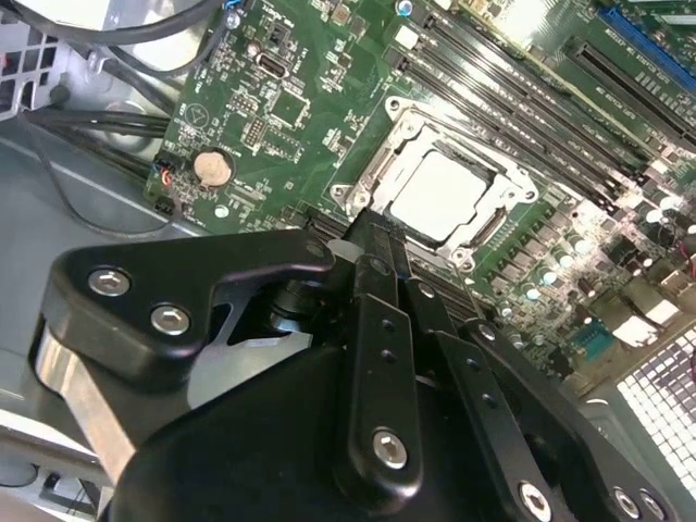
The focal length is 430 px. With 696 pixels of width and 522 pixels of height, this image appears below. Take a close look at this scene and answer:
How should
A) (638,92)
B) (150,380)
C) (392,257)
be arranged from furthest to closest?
(638,92) > (392,257) > (150,380)

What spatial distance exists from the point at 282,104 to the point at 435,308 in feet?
0.493

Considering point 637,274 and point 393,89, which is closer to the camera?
point 393,89

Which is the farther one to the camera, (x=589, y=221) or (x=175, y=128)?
(x=589, y=221)

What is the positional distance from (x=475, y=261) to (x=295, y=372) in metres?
0.212

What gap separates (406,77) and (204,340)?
7.30 inches

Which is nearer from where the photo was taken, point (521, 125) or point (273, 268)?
point (273, 268)

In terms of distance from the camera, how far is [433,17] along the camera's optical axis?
0.190 metres

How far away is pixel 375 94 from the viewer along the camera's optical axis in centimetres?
22.0

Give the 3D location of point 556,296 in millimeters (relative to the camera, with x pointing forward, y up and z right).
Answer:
(284, -26, 139)

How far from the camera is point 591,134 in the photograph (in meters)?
0.228

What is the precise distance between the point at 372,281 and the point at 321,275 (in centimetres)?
1.5

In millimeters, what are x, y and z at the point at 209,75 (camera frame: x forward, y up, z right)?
(217, 92, -69)

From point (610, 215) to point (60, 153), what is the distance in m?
0.308

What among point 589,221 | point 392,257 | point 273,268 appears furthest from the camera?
point 589,221

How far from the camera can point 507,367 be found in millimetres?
109

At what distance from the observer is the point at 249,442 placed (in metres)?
0.063

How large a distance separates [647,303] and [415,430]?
0.254m

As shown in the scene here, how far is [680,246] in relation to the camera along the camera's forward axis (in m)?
0.242

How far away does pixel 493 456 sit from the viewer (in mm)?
70

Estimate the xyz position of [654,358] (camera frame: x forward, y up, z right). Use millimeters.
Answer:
(260, -61, 188)

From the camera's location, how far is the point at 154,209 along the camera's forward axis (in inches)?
9.85

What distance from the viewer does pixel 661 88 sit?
0.711 ft
